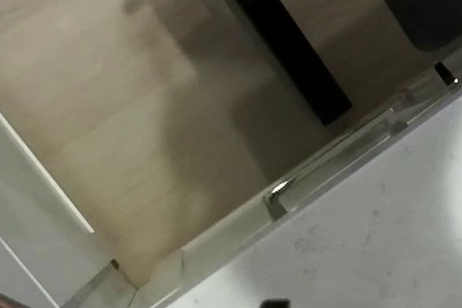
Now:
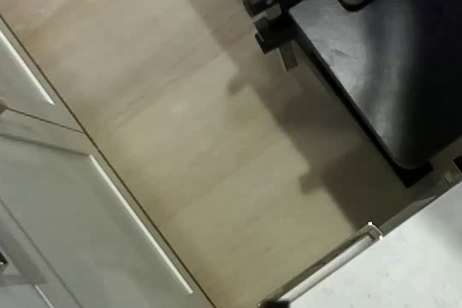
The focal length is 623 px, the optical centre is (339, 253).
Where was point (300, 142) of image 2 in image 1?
[206, 74]
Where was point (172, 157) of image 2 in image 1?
[57, 80]
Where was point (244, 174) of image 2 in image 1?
[143, 104]
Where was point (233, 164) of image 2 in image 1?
[130, 92]
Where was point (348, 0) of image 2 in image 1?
out of view
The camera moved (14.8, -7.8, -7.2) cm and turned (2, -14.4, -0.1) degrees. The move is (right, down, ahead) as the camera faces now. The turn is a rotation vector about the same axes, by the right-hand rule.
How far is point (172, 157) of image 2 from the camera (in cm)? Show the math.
Match in image 1: (57, 80)
Lens distortion: small
With the camera's turn undone = (57, 80) rotated by (-2, 14.4, 0.1) degrees = (231, 115)
Shift in x = 231 - 172 = 59 px
Pixels from centre = 231 - 339 = -108 px
Depth = (focal length * move right - pixels from centre * move ahead) / shift = (623 * 14.8 - (-108) * (-7.2)) / 59 = (9220.4 - 777.6) / 59 = 8442.8 / 59 = 143.1 cm
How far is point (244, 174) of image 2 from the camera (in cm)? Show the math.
Match in image 1: (143, 104)
Lens distortion: small
With the camera's turn undone = (143, 104) rotated by (-2, 14.4, 0.1) degrees = (307, 133)
Shift in x = 307 - 244 = 63 px
Pixels from centre = 307 - 339 = -32 px
Depth = (focal length * move right - pixels from centre * move ahead) / shift = (623 * 14.8 - (-32) * (-7.2)) / 63 = (9220.4 - 230.4) / 63 = 8990 / 63 = 142.7 cm
